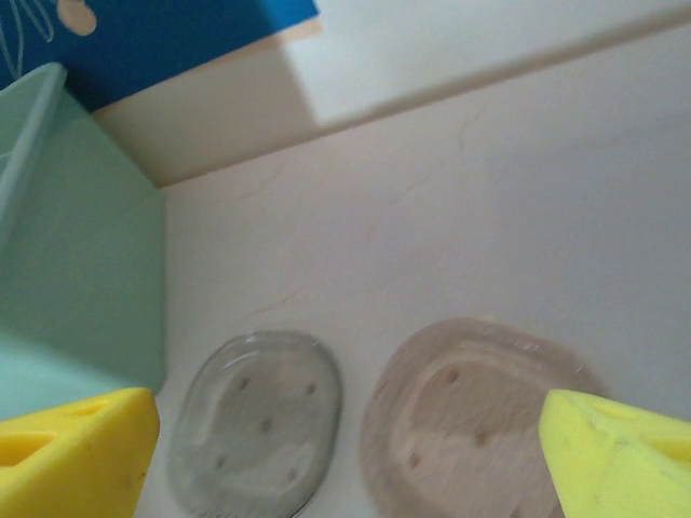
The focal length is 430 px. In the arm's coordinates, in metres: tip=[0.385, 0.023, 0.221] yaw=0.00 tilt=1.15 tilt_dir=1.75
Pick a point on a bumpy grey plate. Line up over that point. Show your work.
Bumpy grey plate: at (257, 421)
Where the gripper would land: (477, 516)
Error right in the picture ≈ -0.158 m
Error up in the picture ≈ 0.069 m
Picture right, in the arm's axes = (cos(yaw), sin(yaw)) = (cos(0.00), sin(0.00)) = (1.000, 0.000)
Picture up, in the arm's axes = (-sin(yaw), cos(yaw)) = (0.000, 1.000)
Move = error right * picture right + error up * picture up = -0.158 * (1.000, 0.000) + 0.069 * (0.000, 1.000) = (-0.158, 0.069) m
New position = tip + move = (0.385, 0.023) + (-0.158, 0.069) = (0.227, 0.092) m
Distance to move = sqrt((-0.158)^2 + 0.069^2) = 0.172 m
Lined up already (within 0.02 m)? 0.172 >= 0.02, so no
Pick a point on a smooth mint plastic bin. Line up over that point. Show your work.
Smooth mint plastic bin: at (82, 215)
Where the gripper would land: (477, 516)
Error right in the picture ≈ -0.295 m
Error up in the picture ≈ 0.232 m
Picture right, in the arm's axes = (cos(yaw), sin(yaw)) = (cos(0.00), sin(0.00)) = (1.000, 0.000)
Picture up, in the arm's axes = (-sin(yaw), cos(yaw)) = (0.000, 1.000)
Move = error right * picture right + error up * picture up = -0.295 * (1.000, 0.000) + 0.232 * (0.000, 1.000) = (-0.295, 0.232) m
New position = tip + move = (0.385, 0.023) + (-0.295, 0.232) = (0.090, 0.255) m
Distance to move = sqrt((-0.295)^2 + 0.232^2) = 0.375 m
Lined up already (within 0.02 m)? 0.375 >= 0.02, so no
